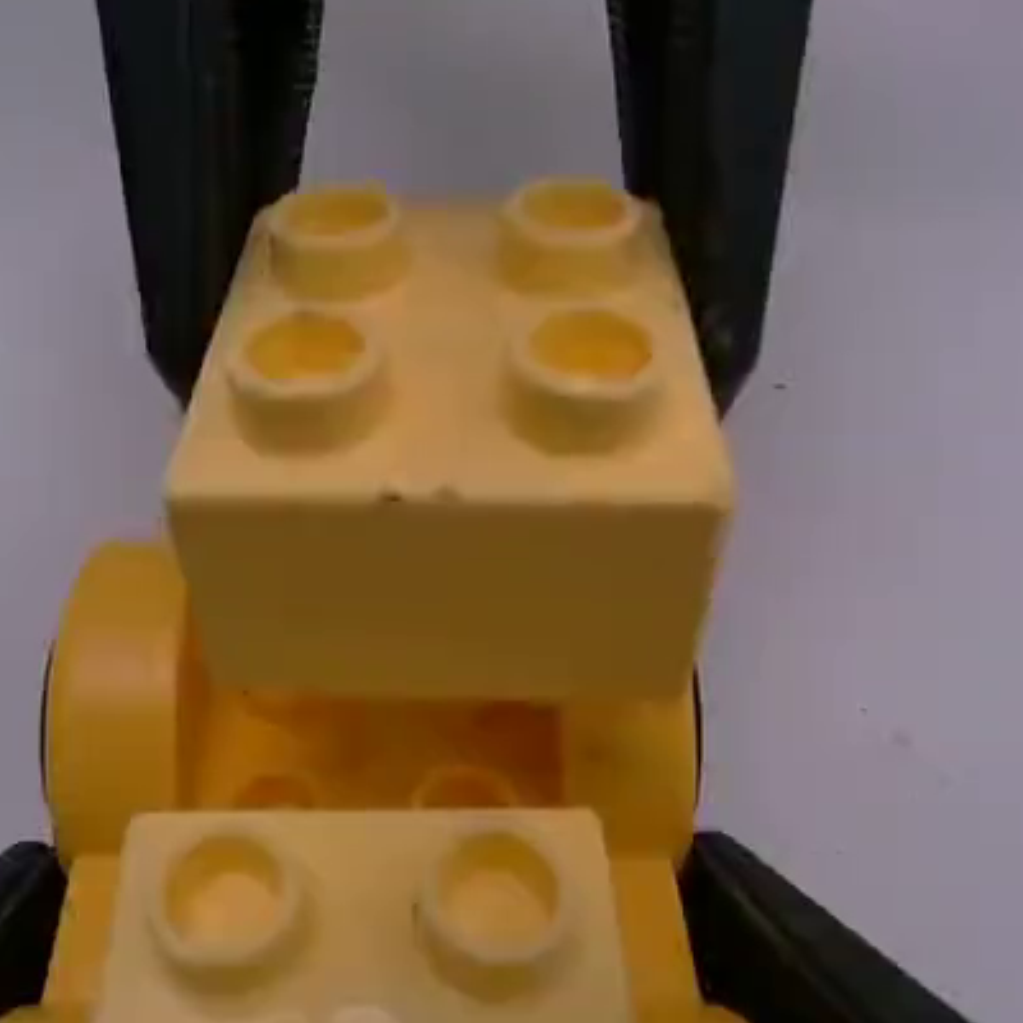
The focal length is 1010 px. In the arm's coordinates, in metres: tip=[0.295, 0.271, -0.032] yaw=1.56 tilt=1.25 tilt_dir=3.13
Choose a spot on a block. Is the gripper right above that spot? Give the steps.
Block: pixel (453, 484)
Going straight down, the gripper lands at: (376, 896)
Offset right in the picture: about 0.005 m
Offset up in the picture: about 0.001 m
Picture right, in the arm's axes = (cos(yaw), sin(yaw)) = (cos(1.56), sin(1.56)) = (0.011, 1.000)
Picture up, in the arm's axes = (-sin(yaw), cos(yaw)) = (-1.000, 0.011)
Move = offset right * picture right + offset up * picture up = 0.005 * (0.011, 1.000) + 0.001 * (-1.000, 0.011) = (-0.001, 0.005) m
Target = tip + move = (0.295, 0.271) + (-0.001, 0.005) = (0.294, 0.276) m
Length of the move = sqrt((-0.001)^2 + 0.005^2) = 0.005 m
Lined up (within 0.02 m)? 0.005 < 0.02, so yes
